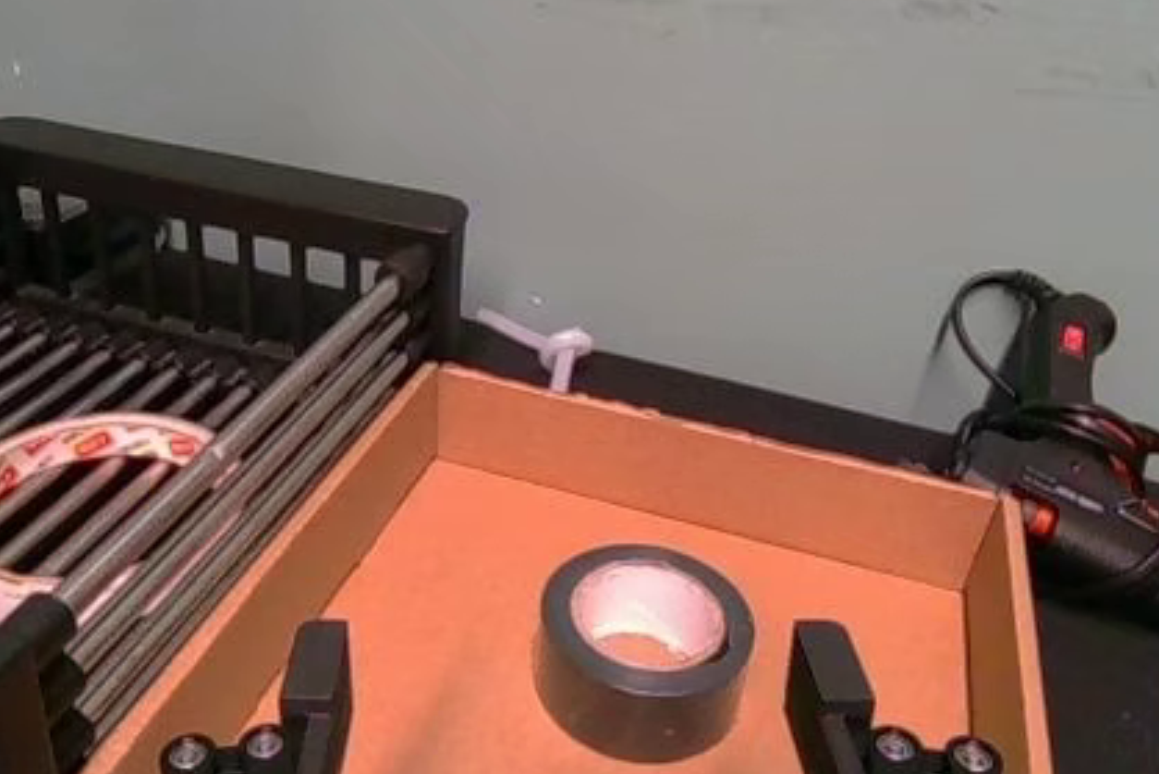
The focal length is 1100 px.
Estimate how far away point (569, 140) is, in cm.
46.2
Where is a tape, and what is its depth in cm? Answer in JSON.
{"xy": [647, 631], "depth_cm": 32.7}
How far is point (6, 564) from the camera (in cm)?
32.4
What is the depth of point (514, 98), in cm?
46.3
